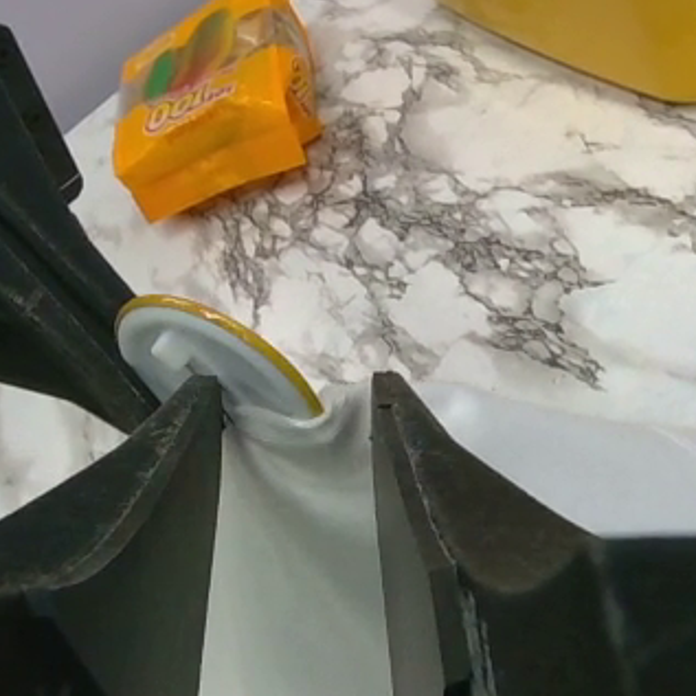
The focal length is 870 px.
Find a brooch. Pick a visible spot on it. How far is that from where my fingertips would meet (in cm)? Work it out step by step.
Where the fingertips would meet: pixel (295, 395), depth ~ 14.9 cm
Brooch: pixel (211, 350), depth ~ 14.8 cm
Forward = object depth - fingertip depth = 14.8 - 14.9 = -0.1 cm
Right of the fingertips ~ -1.4 cm
Down from the fingertips ~ -0.8 cm
Distance = sqrt(forward**2 + right**2 + down**2) = sqrt((-0.1)**2 + (-1.4)**2 + (-0.8)**2) = 1.6 cm
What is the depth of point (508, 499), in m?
0.089
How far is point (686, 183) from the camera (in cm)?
42.1
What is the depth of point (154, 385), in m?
0.158
